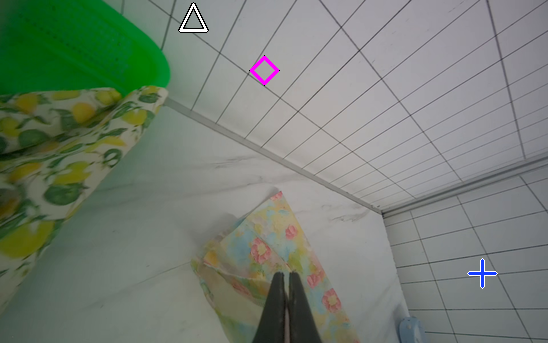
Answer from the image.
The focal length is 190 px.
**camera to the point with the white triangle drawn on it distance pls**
29.2 centimeters

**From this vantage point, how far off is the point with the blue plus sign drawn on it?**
58.0 centimeters

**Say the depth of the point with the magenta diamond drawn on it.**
36.4 centimeters

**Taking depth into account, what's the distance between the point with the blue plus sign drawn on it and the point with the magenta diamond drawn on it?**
81.6 centimeters

